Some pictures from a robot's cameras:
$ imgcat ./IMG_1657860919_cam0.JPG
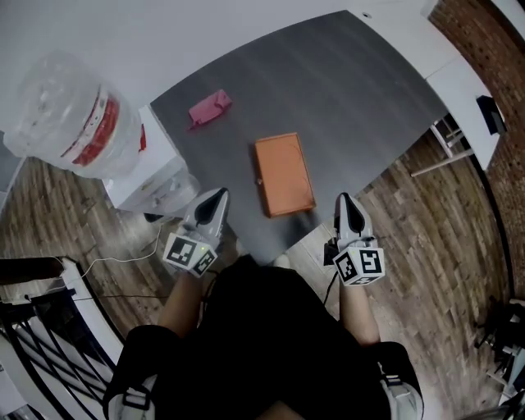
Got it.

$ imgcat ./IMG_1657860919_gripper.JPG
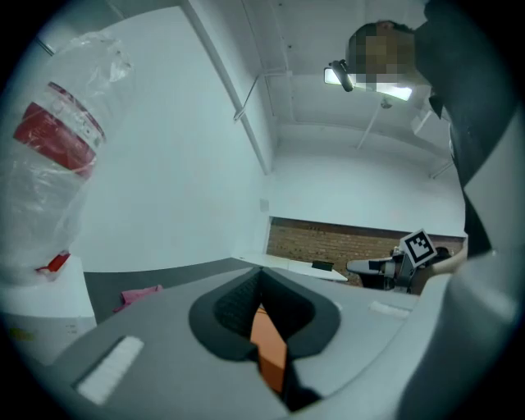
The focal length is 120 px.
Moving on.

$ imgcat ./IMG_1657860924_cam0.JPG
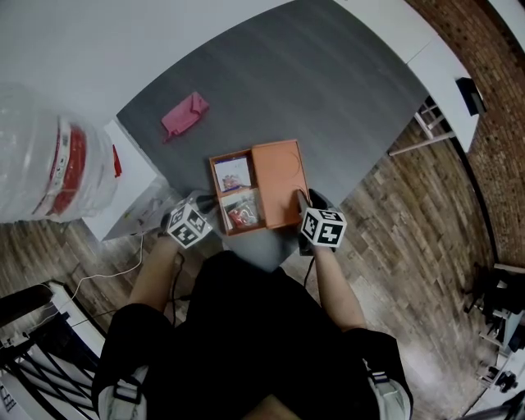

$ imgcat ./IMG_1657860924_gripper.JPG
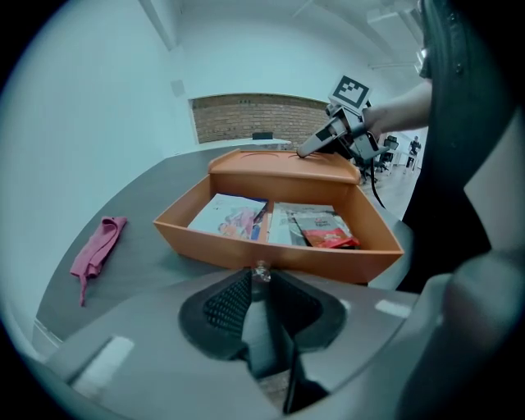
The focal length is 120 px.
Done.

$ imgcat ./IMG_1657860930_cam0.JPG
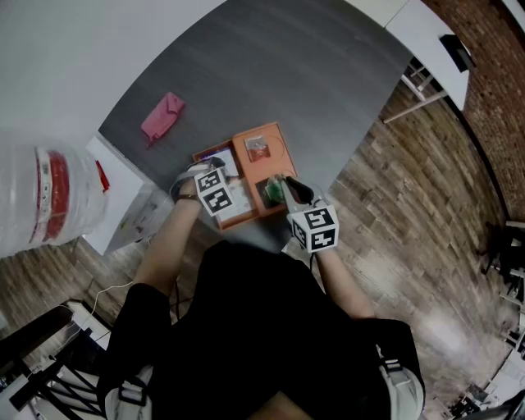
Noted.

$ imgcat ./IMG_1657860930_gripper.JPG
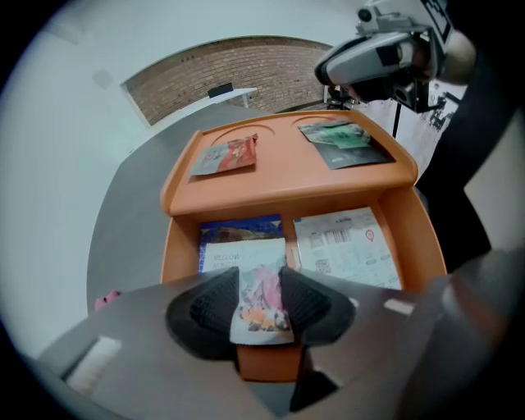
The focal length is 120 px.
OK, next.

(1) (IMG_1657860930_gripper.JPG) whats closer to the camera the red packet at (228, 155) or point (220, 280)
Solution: Point (220, 280)
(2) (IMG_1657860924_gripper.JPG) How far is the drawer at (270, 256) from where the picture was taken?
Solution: 0.10 m
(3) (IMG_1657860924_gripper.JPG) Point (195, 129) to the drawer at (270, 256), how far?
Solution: 1.98 m
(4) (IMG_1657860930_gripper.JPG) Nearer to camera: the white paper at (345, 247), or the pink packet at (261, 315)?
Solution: The pink packet
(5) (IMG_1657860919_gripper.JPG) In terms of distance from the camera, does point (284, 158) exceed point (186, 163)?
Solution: Yes
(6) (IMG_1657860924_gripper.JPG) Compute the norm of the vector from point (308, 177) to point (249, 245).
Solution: 0.13 m
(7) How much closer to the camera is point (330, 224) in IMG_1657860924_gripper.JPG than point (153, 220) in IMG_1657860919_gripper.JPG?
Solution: 0.31 m
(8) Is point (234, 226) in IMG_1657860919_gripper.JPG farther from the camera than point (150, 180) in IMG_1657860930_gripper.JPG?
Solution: Yes
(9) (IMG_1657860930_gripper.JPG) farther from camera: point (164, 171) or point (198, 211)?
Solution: Point (164, 171)
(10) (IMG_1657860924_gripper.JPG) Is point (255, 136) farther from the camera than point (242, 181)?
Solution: Yes
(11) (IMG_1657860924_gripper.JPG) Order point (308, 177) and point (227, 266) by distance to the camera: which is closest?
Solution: Point (227, 266)
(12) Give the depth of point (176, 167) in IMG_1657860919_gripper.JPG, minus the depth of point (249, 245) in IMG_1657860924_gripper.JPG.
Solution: 0.44 m
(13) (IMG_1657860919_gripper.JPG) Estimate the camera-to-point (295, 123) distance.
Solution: 1.85 m
